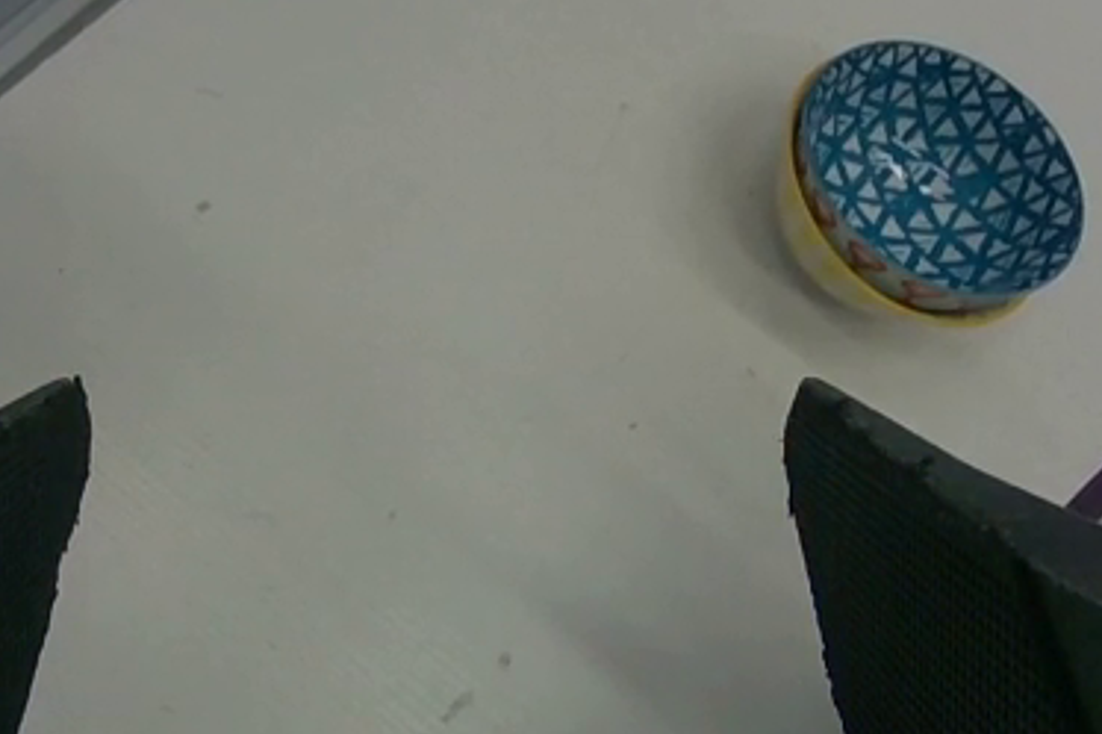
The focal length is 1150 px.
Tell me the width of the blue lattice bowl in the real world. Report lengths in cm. 11.6 cm
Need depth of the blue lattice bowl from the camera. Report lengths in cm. 48.8 cm
